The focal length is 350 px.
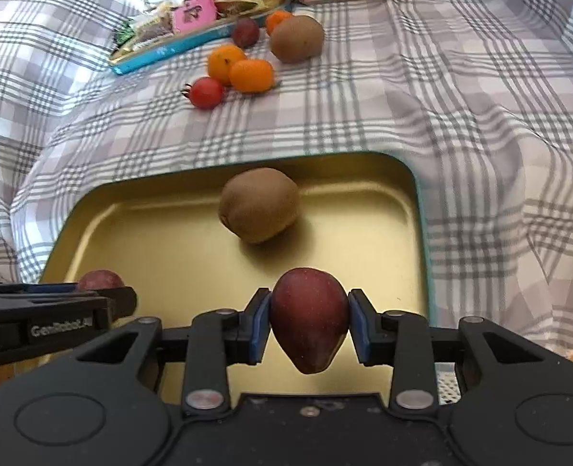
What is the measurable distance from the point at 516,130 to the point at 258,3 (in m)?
0.38

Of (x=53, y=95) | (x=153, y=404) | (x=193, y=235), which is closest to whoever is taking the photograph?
(x=153, y=404)

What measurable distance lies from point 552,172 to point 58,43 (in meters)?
0.69

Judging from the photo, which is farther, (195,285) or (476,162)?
(195,285)

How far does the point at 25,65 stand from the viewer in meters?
0.41

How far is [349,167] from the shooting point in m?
0.26

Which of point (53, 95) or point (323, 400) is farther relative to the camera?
point (53, 95)

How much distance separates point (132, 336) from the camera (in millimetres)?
84

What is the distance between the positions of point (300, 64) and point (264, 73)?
0.189 ft

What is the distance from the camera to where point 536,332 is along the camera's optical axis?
8.46 inches

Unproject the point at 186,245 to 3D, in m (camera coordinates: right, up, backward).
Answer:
(-0.081, -0.011, -0.284)

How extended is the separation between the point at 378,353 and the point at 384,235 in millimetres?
159

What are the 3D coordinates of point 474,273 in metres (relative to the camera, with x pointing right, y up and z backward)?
(0.135, -0.031, -0.233)

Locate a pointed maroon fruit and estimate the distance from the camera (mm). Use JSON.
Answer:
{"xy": [309, 319], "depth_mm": 119}

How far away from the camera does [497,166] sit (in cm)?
22.8

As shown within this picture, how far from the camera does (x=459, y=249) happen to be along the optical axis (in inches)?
9.45

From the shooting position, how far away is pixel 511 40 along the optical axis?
0.977ft

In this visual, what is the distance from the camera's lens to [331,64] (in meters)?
0.34
